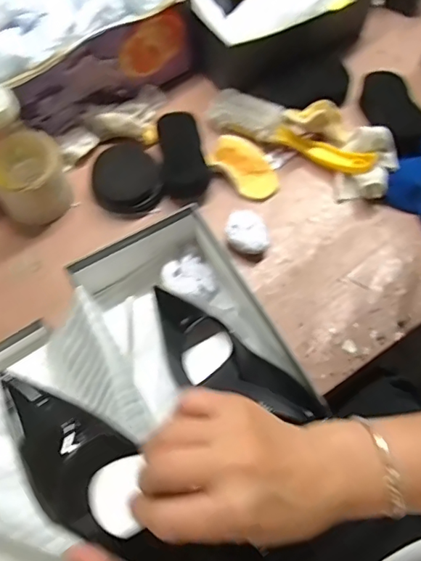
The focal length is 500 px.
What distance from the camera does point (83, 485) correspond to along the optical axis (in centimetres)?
32.2

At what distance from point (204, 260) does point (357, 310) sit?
7.38 inches

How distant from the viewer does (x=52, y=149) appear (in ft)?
1.94

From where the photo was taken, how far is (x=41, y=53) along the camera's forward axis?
0.55m

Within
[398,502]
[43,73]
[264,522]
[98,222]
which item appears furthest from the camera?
[98,222]

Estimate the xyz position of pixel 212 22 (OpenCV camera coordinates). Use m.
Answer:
(0.002, -0.334, 0.633)

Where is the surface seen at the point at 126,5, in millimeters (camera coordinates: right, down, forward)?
(-108, -353, 625)

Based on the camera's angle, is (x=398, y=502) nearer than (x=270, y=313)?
Yes

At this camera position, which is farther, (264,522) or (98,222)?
(98,222)

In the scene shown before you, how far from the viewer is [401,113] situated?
25.91 inches

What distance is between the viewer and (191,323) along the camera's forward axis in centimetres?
54.5

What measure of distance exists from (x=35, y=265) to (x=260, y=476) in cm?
43.1

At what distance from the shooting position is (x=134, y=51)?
622 millimetres

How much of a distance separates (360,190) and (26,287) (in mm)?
430

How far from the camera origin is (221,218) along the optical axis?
0.64m

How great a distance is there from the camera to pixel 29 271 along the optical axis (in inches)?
23.77

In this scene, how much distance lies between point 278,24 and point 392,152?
0.21 metres

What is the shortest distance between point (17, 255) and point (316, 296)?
1.201 ft

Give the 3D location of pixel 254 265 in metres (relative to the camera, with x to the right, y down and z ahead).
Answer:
(0.054, -0.019, 0.621)

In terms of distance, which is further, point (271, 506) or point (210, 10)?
point (210, 10)

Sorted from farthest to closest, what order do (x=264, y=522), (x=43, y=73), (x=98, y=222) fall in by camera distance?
1. (x=98, y=222)
2. (x=43, y=73)
3. (x=264, y=522)

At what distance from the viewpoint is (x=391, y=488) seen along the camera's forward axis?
0.29 metres

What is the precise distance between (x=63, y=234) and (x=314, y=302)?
0.32 metres
